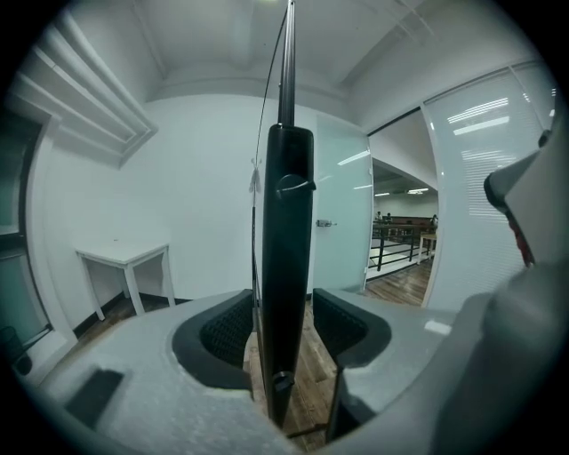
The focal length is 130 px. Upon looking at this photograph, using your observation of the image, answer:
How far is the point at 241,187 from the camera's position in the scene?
51.23 inches

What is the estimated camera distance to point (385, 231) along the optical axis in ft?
7.588

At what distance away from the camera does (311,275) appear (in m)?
1.525

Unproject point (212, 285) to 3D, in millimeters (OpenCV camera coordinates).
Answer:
(-806, 664, 1299)

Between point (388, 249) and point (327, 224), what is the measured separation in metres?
2.068

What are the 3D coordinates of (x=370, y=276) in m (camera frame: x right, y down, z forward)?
(1.499, 0.907, 2.055)

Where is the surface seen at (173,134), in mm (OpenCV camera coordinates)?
(-1244, -1018, 1065)

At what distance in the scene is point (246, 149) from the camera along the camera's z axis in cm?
127.9

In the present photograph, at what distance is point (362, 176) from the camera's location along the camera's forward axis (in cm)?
160.6

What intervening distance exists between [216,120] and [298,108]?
0.992 meters

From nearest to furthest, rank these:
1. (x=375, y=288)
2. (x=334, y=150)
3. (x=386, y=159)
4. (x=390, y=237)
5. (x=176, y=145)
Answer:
(x=176, y=145) < (x=334, y=150) < (x=375, y=288) < (x=386, y=159) < (x=390, y=237)

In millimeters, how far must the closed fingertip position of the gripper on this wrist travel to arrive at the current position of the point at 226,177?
1409

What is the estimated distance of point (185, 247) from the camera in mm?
1207

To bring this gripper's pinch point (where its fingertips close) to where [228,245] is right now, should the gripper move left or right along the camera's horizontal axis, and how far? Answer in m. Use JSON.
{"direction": "left", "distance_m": 0.589}

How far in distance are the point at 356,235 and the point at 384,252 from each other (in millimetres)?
1505

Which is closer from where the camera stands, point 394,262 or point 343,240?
point 343,240

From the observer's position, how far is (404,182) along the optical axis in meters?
2.548

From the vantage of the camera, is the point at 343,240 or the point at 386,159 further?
the point at 386,159

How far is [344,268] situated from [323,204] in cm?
88.5

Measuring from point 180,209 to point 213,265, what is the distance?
67.9cm

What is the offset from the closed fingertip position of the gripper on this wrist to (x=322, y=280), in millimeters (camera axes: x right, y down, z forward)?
(451, 629, 1455)

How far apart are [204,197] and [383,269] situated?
319.3 cm

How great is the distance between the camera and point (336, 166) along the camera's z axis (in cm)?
150.5

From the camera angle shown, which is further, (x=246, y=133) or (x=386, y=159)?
(x=386, y=159)

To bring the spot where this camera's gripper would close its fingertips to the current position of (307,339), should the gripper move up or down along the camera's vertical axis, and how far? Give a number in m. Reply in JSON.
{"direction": "down", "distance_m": 0.972}

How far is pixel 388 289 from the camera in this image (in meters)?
1.701

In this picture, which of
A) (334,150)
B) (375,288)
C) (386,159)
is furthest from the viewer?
(386,159)
